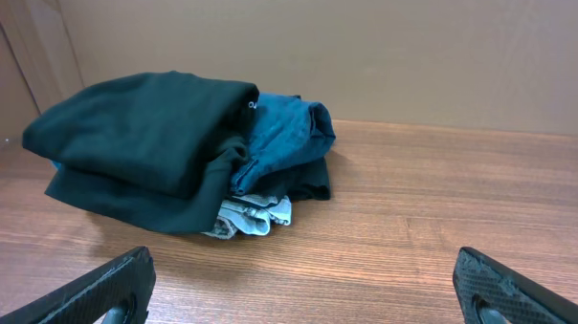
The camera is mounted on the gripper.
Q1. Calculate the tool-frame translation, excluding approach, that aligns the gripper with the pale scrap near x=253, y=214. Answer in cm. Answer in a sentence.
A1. To line the gripper up with the pale scrap near x=253, y=214 in its own frame, it should move 5.6 cm to the left and 13.1 cm down.

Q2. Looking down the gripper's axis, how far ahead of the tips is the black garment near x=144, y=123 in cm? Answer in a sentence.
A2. For the fingertips to be even with the black garment near x=144, y=123, the arm must advance 22.8 cm.

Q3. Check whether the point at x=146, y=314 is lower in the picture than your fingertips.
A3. Yes.

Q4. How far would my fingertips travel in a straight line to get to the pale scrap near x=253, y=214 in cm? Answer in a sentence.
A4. The pale scrap near x=253, y=214 lies roughly 24.2 cm from the fingertips.

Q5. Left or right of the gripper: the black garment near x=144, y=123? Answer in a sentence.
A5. Aligning the TCP with the black garment near x=144, y=123 requires a shift to the left.

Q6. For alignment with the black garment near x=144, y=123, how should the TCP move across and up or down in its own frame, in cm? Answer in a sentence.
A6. The in-plane displacement from the gripper axis to the black garment near x=144, y=123 amounts to 16.7 cm to the left and 4.1 cm down.

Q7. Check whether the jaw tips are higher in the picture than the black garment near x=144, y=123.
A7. No.

